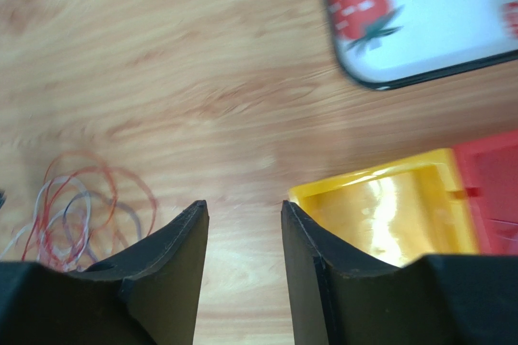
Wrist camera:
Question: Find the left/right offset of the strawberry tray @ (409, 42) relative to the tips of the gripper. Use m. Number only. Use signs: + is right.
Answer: 0.15

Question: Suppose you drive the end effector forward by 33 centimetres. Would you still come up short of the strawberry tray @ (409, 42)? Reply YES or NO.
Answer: NO

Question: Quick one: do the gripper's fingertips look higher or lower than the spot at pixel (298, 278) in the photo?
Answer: higher

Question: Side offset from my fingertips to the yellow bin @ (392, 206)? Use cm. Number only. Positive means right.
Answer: 15

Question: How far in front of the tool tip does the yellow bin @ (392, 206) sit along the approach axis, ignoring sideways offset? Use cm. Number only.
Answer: 8

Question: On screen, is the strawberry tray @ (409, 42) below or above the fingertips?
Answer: above

